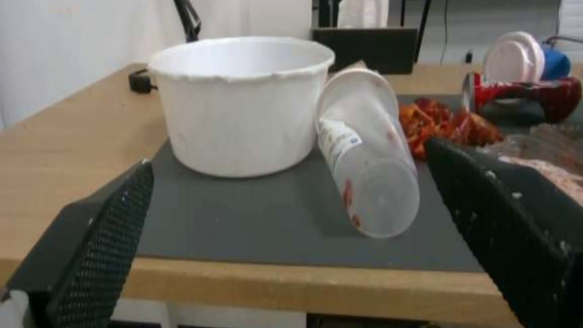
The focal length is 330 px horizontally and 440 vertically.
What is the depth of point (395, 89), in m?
0.635
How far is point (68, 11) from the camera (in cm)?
86.6
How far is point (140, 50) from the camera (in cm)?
88.0
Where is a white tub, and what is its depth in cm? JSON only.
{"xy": [239, 95], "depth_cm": 31.3}
